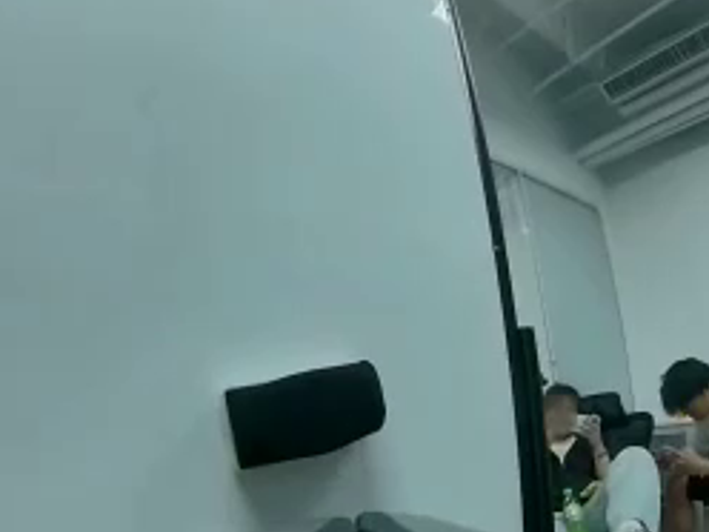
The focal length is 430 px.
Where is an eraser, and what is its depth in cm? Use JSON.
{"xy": [304, 413], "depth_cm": 27.0}
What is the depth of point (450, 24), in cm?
54.5
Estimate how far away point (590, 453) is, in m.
1.608
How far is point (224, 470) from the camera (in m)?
0.265
